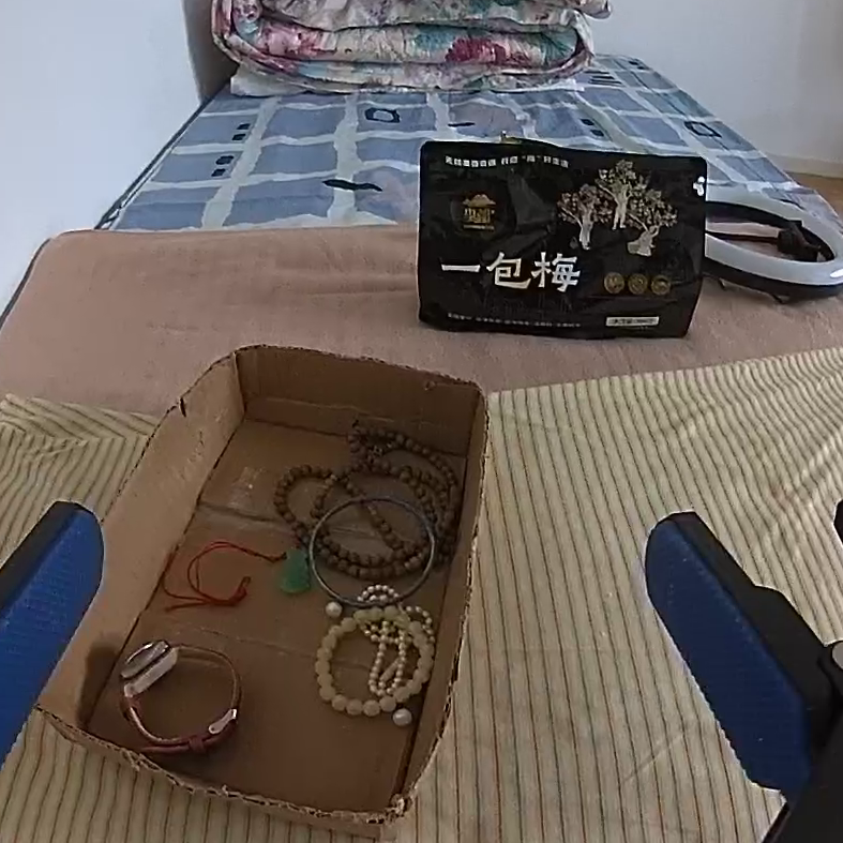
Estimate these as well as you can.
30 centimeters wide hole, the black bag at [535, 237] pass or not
yes

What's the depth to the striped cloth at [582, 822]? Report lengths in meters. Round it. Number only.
0.23

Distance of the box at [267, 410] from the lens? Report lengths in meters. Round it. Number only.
0.44

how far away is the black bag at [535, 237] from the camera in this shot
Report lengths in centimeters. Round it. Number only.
51

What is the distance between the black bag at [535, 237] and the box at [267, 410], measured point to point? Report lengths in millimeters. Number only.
246

